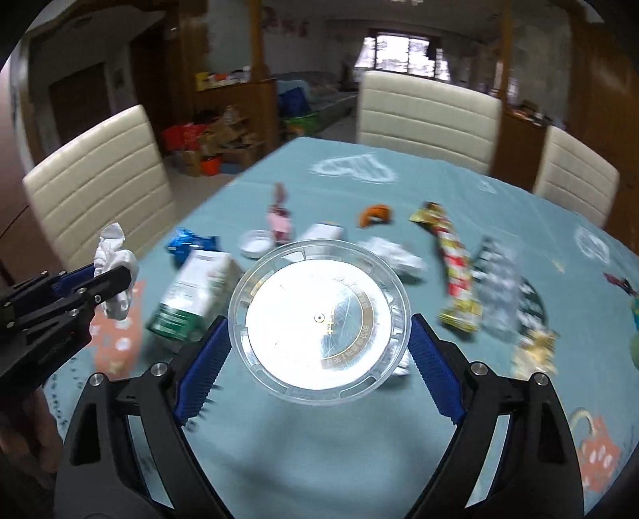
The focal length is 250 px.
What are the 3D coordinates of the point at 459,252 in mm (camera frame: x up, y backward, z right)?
(4, -233, 150)

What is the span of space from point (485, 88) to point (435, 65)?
1.573 metres

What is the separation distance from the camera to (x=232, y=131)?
196.2 centimetres

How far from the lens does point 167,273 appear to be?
0.270 metres

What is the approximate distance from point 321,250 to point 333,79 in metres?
5.827

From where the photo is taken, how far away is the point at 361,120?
61.0cm

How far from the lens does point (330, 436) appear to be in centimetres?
14.9

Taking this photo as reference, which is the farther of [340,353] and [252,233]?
[252,233]

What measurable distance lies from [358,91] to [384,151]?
16.926 feet

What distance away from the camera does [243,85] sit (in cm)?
179.9

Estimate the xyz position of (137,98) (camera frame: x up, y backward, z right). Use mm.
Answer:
(2176, -2150, -2487)

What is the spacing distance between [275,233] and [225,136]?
217.9 centimetres

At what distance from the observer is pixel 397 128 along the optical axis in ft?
1.938

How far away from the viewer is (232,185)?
0.427 metres

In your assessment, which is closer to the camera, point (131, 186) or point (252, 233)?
point (252, 233)

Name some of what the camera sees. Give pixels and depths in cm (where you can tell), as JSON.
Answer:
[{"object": "clear round plastic lid", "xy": [320, 323]}, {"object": "milk carton", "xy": [192, 296], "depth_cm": 19.6}]

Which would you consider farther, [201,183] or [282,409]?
[201,183]

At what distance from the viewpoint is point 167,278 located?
26.4 cm
